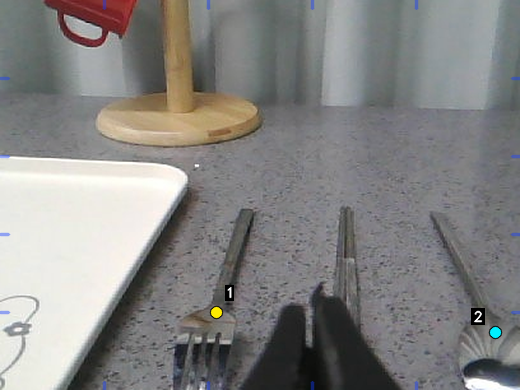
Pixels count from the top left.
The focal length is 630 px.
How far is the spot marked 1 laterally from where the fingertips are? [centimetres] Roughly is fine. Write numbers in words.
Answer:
four centimetres to the left
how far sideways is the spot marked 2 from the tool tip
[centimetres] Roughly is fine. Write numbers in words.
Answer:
nine centimetres to the right
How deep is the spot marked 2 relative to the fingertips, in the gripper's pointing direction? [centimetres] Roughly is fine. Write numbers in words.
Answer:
fifteen centimetres
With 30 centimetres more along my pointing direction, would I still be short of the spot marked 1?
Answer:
no
